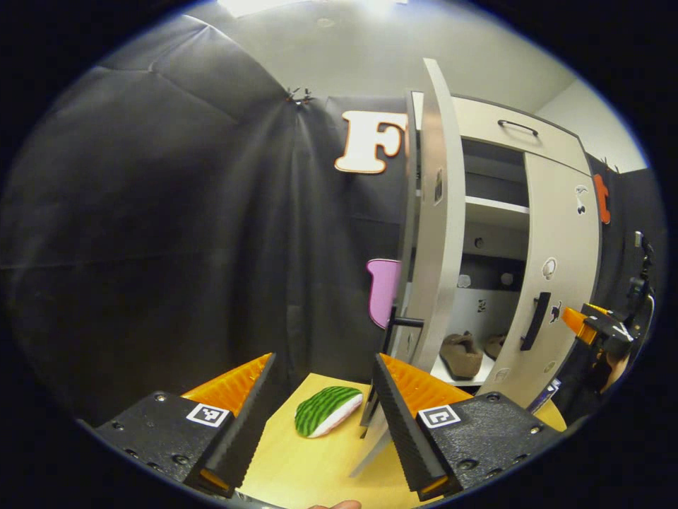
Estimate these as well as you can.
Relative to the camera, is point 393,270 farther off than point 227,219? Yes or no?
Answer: Yes.
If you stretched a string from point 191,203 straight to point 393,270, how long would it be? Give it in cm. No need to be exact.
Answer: 68cm.
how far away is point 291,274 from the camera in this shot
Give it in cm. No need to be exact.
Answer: 82cm.
